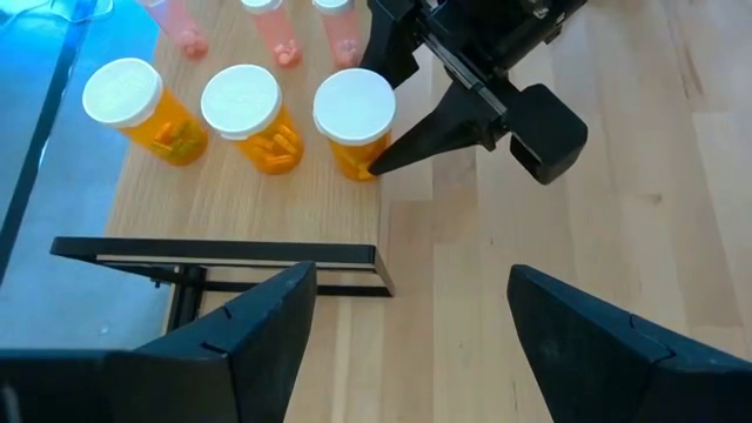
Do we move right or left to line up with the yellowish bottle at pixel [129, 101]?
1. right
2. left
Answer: 2
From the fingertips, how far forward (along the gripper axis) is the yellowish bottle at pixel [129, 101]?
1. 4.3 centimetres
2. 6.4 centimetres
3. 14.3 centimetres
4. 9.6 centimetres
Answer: 3
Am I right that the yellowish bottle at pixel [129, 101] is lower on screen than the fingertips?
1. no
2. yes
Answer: 1
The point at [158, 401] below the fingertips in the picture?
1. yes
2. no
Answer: 1
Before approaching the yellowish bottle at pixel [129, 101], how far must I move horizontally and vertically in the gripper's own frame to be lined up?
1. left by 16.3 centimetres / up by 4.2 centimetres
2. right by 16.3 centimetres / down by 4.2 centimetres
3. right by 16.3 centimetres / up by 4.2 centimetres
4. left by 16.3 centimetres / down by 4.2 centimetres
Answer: 1
